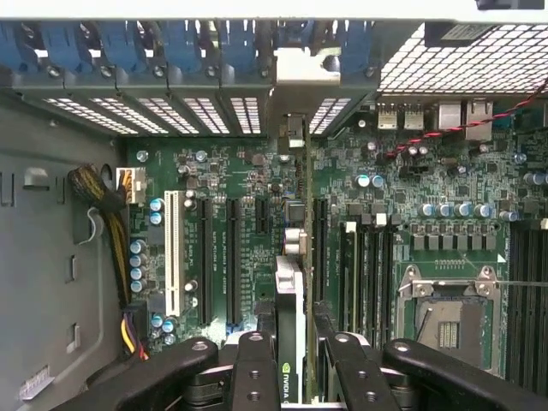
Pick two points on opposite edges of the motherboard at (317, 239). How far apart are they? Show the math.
True size ≈ 27.5 cm
Edge pixels: (131, 233), (511, 247)
Apparent size = √((511 − 131)² + (247 − 233)²) = 380 px
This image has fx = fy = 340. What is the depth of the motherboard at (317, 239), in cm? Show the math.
Depth = focal length × true size ÷ apparent size = 340 × 27.5 ÷ 380 = 24.6 cm
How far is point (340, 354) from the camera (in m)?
0.098
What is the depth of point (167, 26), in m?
0.110
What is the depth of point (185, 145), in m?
0.238
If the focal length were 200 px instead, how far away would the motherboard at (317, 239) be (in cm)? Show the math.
Depth = focal length × true size ÷ apparent size = 200 × 27.5 ÷ 380 = 14.5 cm
